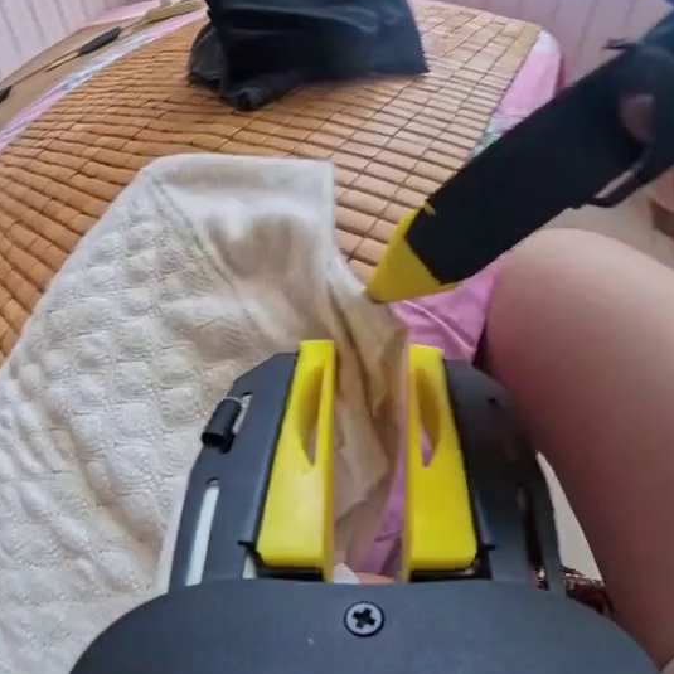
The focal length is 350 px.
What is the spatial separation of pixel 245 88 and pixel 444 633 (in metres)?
0.513

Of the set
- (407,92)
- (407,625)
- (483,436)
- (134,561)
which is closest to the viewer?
(407,625)

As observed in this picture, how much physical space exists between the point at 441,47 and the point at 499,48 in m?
0.133

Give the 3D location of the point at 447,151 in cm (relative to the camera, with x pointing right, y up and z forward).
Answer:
(11.1, 19.5, 33.0)

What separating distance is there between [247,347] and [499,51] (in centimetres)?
71.1

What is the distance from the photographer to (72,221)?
324mm

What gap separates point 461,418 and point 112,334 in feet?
0.742

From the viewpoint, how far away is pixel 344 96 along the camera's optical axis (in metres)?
0.392

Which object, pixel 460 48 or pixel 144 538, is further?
pixel 460 48

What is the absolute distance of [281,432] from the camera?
0.286 feet

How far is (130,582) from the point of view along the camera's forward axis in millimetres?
159

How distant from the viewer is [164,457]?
0.189 m

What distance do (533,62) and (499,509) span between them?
2.613 feet

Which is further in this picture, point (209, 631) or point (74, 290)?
point (74, 290)

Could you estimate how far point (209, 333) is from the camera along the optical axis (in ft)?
0.704

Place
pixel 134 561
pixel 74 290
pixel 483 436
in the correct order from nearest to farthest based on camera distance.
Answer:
pixel 483 436 → pixel 134 561 → pixel 74 290

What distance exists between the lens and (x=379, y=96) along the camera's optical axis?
0.391 meters

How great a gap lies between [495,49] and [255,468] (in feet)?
2.552

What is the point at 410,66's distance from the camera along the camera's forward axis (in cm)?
41.7

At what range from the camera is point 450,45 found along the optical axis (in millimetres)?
495

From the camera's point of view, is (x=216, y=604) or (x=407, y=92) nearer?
(x=216, y=604)

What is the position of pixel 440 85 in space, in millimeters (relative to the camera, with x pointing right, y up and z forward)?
(134, 352, 408)

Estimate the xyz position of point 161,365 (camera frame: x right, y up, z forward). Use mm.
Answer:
(-111, -18, 212)
